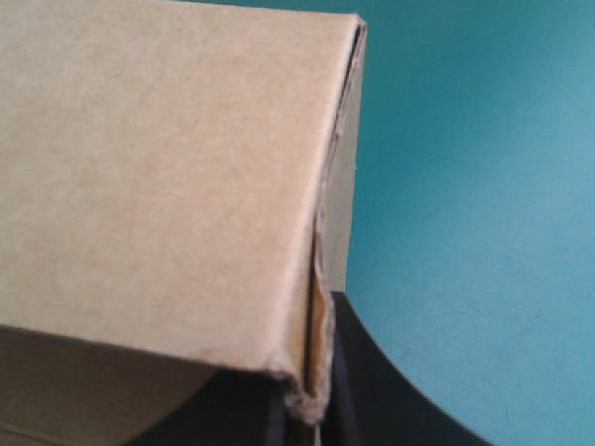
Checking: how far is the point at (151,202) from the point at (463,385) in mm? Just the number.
202

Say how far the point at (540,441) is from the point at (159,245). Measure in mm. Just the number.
219

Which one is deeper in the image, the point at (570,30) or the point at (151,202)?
point at (570,30)

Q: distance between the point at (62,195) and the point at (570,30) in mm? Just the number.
375

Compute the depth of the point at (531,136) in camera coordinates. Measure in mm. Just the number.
308

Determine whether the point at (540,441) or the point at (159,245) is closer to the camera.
point at (159,245)

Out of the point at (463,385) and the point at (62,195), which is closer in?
point at (62,195)

